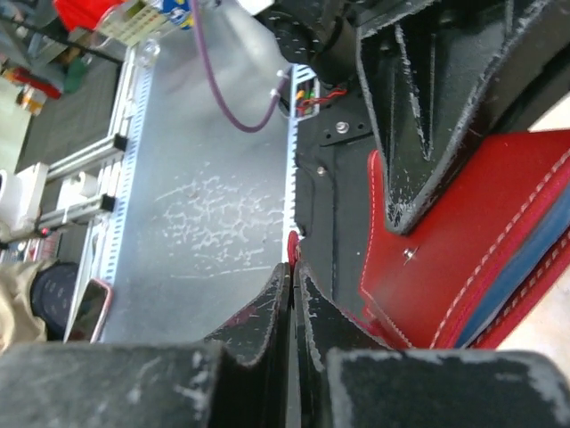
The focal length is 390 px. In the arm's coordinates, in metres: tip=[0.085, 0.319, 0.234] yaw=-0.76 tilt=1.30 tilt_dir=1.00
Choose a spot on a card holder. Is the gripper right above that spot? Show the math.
Card holder: at (456, 278)
Going straight down, the gripper lands at: (442, 322)
Offset right in the image: about 0.056 m
Offset up in the image: about -0.006 m (measured parallel to the ground, though from here the point appears above the landing spot)
Image right, in the arm's axes = (cos(yaw), sin(yaw)) = (cos(-0.76), sin(-0.76)) = (0.725, -0.689)
Image up, in the arm's axes = (-sin(yaw), cos(yaw)) = (0.689, 0.725)
Move = offset right * image right + offset up * image up = 0.056 * (0.725, -0.689) + (-0.006) * (0.689, 0.725) = (0.036, -0.043) m
New position = tip + move = (0.085, 0.319) + (0.036, -0.043) = (0.121, 0.276) m
Distance to move = sqrt(0.036^2 + (-0.043)^2) = 0.056 m
Lined up (within 0.02 m)? 0.056 >= 0.02, so no
